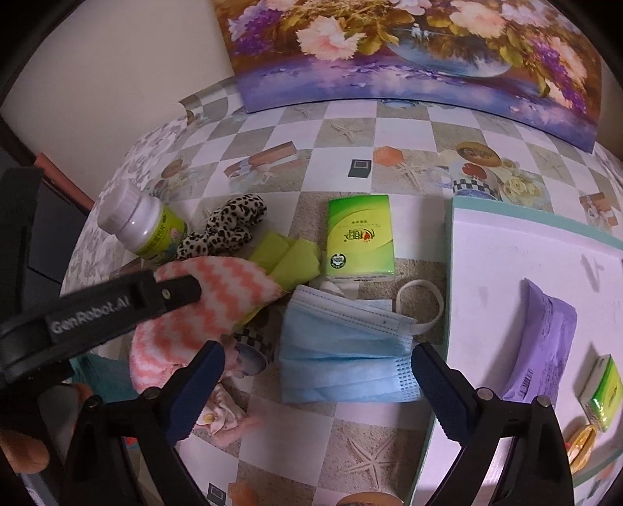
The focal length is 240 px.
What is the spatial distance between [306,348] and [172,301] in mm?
85

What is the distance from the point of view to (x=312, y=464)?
0.134 meters

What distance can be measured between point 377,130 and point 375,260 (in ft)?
0.574

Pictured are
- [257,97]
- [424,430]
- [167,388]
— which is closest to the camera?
[167,388]

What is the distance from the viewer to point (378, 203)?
169 millimetres

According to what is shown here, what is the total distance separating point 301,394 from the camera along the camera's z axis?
0.142 metres

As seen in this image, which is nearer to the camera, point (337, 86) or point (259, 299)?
point (259, 299)

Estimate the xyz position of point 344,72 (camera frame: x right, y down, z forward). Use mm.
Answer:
(39, -270, 235)

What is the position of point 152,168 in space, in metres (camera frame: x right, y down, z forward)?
(-0.319, -0.206, 0.353)

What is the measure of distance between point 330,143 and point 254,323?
204 millimetres

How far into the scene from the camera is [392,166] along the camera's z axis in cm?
20.8

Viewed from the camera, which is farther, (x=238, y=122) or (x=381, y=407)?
(x=238, y=122)

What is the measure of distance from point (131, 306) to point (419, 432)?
18.3cm

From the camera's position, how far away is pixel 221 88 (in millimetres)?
321

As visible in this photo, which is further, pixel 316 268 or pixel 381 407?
pixel 316 268

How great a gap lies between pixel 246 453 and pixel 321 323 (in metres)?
0.128

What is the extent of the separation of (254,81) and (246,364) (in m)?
0.378

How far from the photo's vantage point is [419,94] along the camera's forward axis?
23.1 cm

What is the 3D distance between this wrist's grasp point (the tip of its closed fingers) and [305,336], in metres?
0.019

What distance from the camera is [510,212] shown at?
139 millimetres

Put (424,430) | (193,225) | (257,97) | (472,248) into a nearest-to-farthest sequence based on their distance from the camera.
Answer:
1. (424,430)
2. (472,248)
3. (193,225)
4. (257,97)

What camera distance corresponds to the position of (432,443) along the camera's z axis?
118mm

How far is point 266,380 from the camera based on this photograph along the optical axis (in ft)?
0.547

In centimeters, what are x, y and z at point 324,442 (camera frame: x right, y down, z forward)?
(0.6, 12.0, 14.0)

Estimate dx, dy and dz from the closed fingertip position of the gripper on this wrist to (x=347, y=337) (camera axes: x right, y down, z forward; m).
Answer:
(0.019, 0.003, 0.014)

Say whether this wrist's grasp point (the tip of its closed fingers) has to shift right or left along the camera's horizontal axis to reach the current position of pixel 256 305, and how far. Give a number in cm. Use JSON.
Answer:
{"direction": "left", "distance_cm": 3.9}

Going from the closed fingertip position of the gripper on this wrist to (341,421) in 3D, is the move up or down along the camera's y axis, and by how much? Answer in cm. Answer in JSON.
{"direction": "down", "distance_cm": 6.6}
